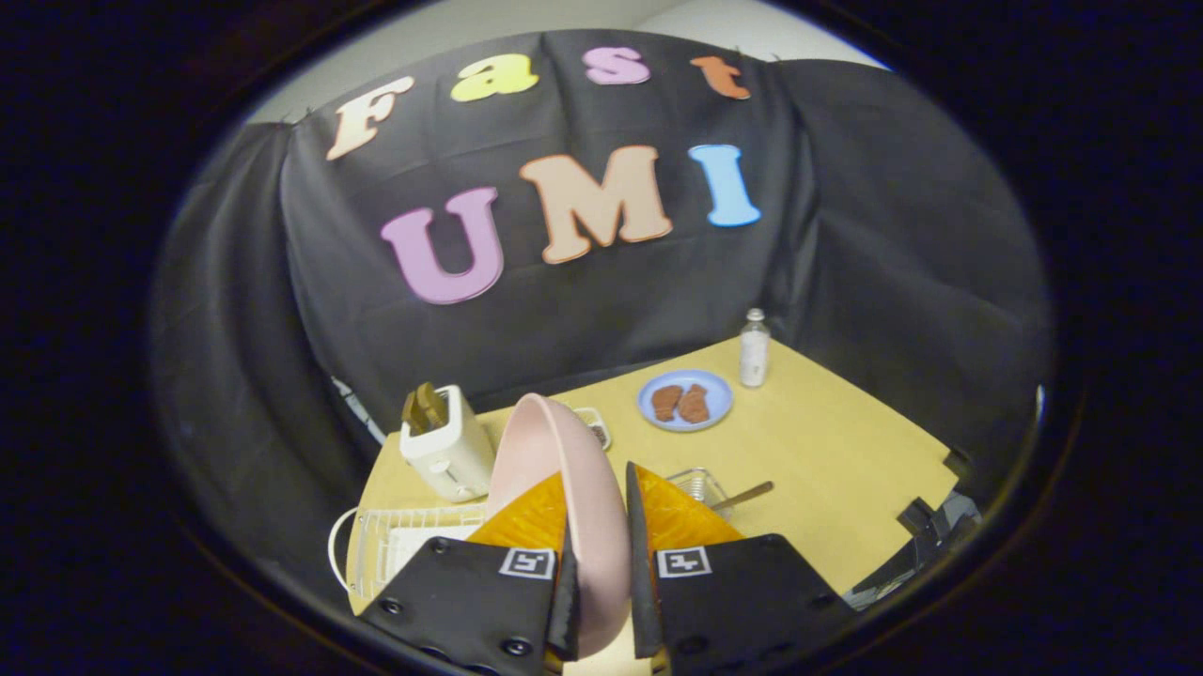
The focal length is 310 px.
how wide would u say the blue plate is
Somewhere near 21.1 cm.
hey which is further back, the blue plate or the small white bottle
The blue plate lies farther out.
